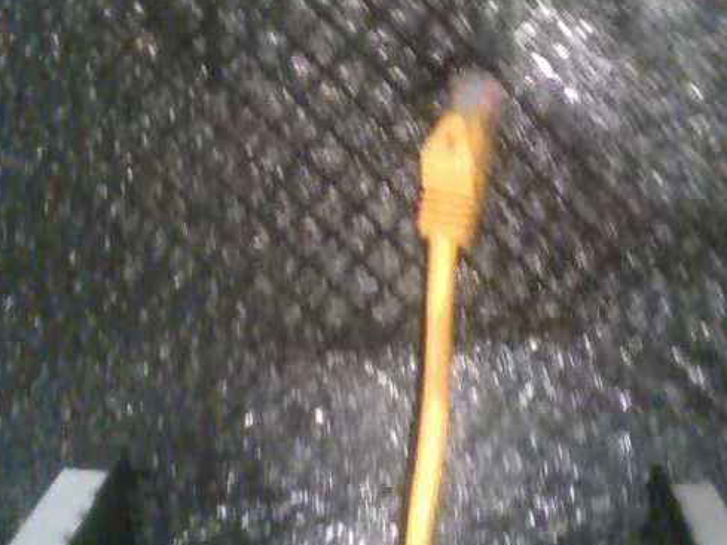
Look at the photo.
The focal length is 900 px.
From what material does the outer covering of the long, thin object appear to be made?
Flexible plastic or rubber

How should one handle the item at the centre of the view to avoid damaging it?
Hold it gently and avoid sharp bends

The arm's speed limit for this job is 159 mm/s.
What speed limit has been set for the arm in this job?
The arm's speed limit is 159 mm/s.

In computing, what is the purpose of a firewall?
To filter network traffic

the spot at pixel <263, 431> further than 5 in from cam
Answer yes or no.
Yes.

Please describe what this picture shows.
A yellow-orange cable with a moulded connector at its end extends over a dark, speckled surface with a mesh-like pattern, and parts of what appears to be a gripper are visible at the lower corners.

